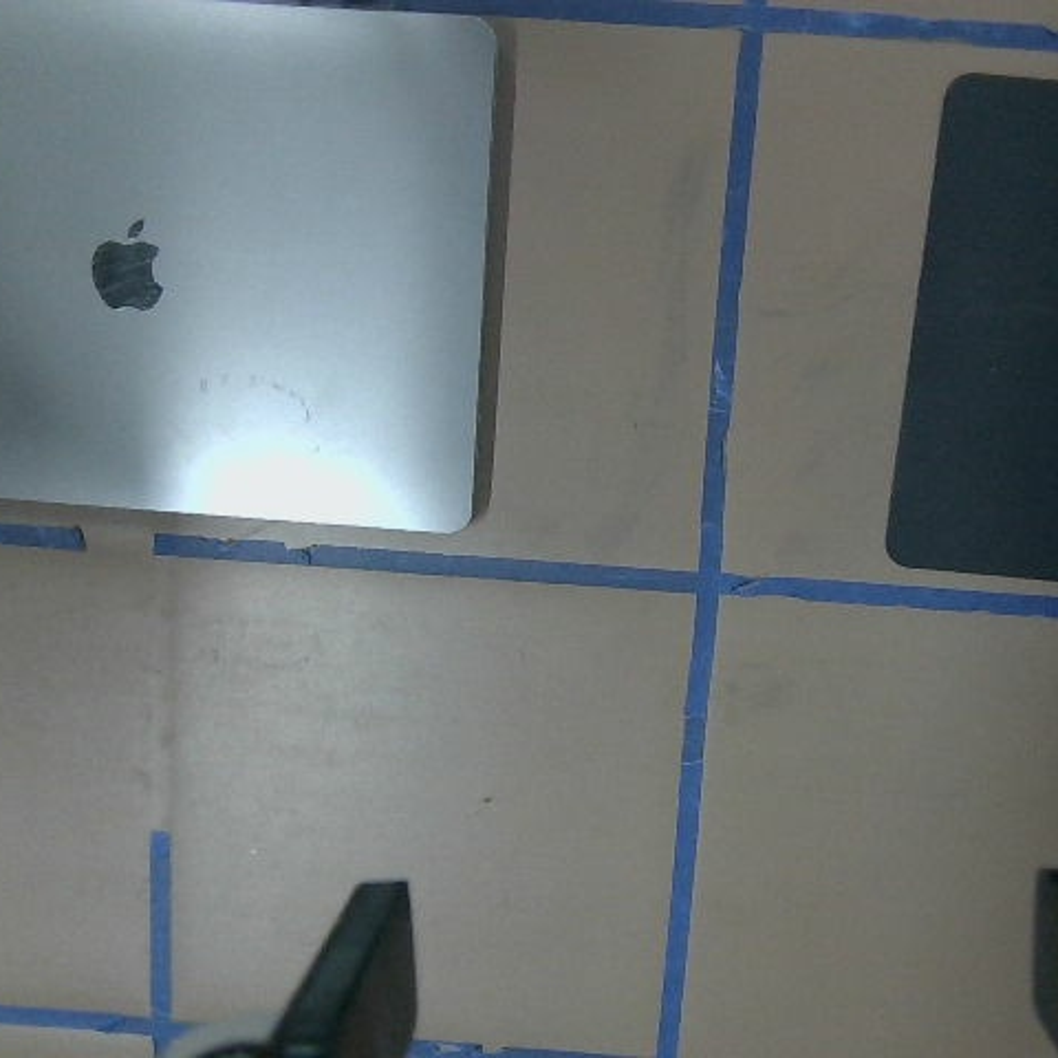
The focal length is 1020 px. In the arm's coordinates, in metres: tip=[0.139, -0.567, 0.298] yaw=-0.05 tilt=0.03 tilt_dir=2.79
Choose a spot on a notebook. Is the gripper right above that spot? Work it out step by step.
Notebook: pixel (199, 265)
Where the gripper would land: (690, 602)
Gap right in the image ≈ -0.209 m
Gap up in the image ≈ 0.151 m
Image right, in the arm's axes = (cos(yaw), sin(yaw)) = (cos(-0.05), sin(-0.05)) = (0.999, -0.050)
Image up, in the arm's axes = (-sin(yaw), cos(yaw)) = (0.050, 0.999)
Move = gap right * image right + gap up * image up = -0.209 * (0.999, -0.050) + 0.151 * (0.050, 0.999) = (-0.201, 0.161) m
Target = tip + move = (0.139, -0.567) + (-0.201, 0.161) = (-0.062, -0.406) m
Length of the move = sqrt((-0.201)^2 + 0.161^2) = 0.258 m
Lined up (within 0.02 m)? 0.258 >= 0.02, so no
